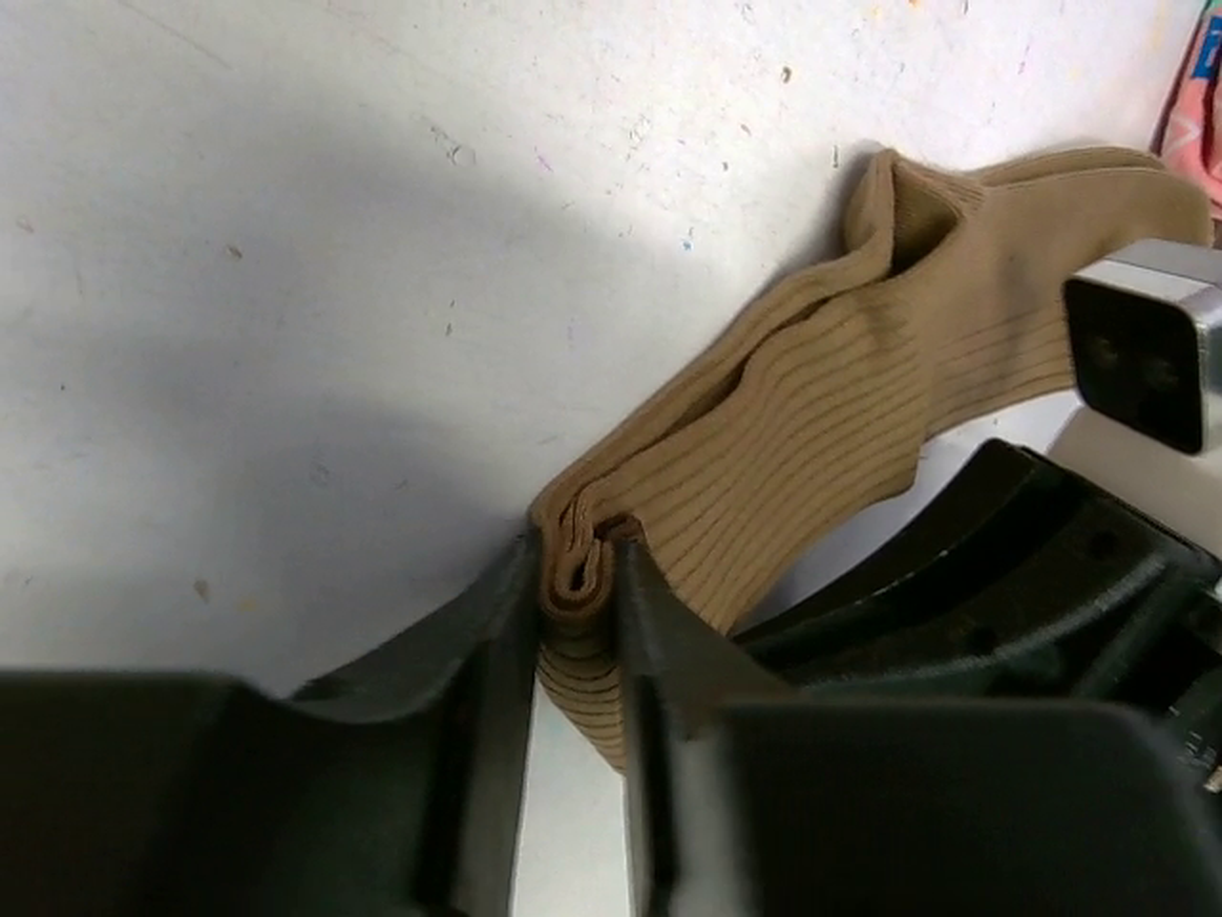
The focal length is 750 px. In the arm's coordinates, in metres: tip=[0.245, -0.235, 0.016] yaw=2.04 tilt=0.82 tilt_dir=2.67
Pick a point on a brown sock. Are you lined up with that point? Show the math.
Brown sock: at (902, 339)
Spot straight below the gripper: (578, 552)
Error right in the picture ~ 0.097 m
Error up in the picture ~ 0.028 m
Picture right, in the arm's axes = (cos(yaw), sin(yaw)) = (cos(2.04), sin(2.04)) = (-0.452, 0.892)
Picture up, in the arm's axes = (-sin(yaw), cos(yaw)) = (-0.892, -0.452)
Move = error right * picture right + error up * picture up = 0.097 * (-0.452, 0.892) + 0.028 * (-0.892, -0.452) = (-0.069, 0.074) m
Goal = tip + move = (0.245, -0.235) + (-0.069, 0.074) = (0.176, -0.161) m
Length of the move = sqrt((-0.069)**2 + 0.074**2) = 0.101 m
Lined up (within 0.02 m)? 0.101 >= 0.02, so no
